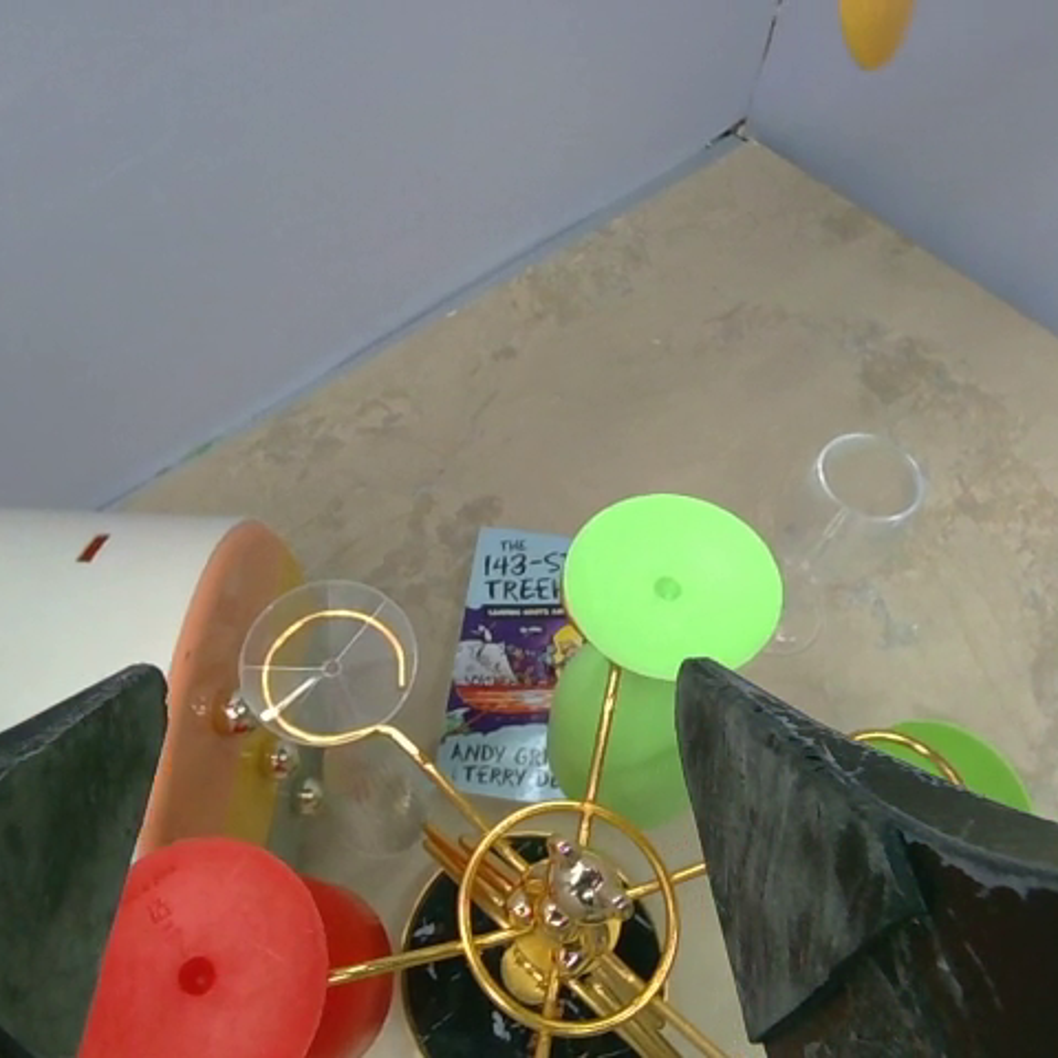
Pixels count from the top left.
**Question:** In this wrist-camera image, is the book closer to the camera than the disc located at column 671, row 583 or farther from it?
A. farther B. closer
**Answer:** A

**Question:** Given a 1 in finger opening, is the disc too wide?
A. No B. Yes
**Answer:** B

